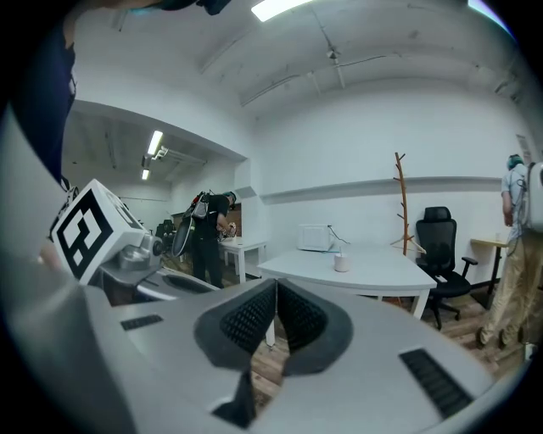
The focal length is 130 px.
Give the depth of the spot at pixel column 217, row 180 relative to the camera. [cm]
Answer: 300.6 cm
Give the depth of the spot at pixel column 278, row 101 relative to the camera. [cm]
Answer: 183.2 cm
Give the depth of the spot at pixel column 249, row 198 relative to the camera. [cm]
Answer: 221.1 cm
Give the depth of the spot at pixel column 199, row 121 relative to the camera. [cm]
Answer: 134.8 cm
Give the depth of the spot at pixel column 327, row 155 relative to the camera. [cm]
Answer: 151.1 cm
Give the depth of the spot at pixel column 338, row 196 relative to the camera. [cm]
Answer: 155.1 cm
